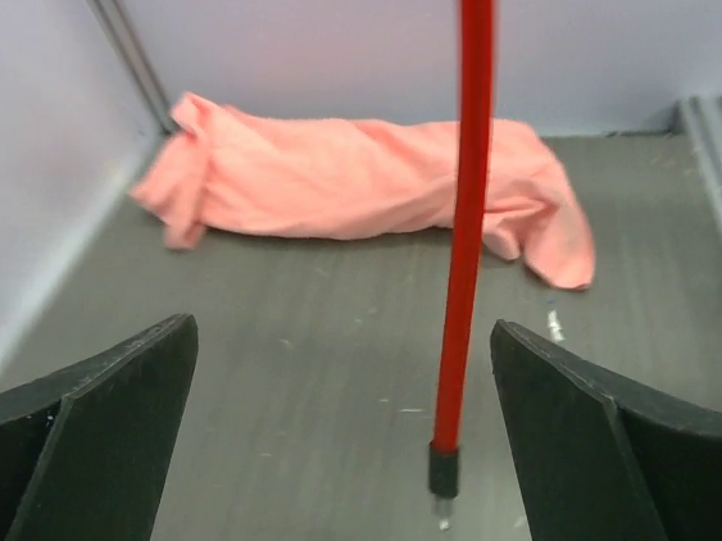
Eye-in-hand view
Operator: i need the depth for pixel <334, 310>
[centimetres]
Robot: 49.9 centimetres
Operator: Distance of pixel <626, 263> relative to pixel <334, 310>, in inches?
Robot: 11.2 inches
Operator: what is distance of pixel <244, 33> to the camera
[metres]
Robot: 0.664 metres
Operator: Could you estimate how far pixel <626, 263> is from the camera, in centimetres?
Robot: 48.4 centimetres
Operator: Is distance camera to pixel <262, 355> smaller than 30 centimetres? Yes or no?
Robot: no
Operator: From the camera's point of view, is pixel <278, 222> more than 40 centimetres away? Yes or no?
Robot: yes
